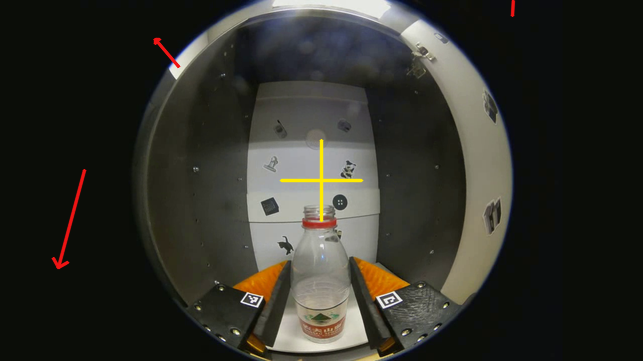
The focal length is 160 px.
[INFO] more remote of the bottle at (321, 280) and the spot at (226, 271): spot at (226, 271)
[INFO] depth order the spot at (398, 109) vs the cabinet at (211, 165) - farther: spot at (398, 109)
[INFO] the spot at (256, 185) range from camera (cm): 37.4
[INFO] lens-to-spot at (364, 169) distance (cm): 41.9
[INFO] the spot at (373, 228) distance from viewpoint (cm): 41.7
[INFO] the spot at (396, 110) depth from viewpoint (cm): 30.9
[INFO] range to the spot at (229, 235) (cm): 24.0
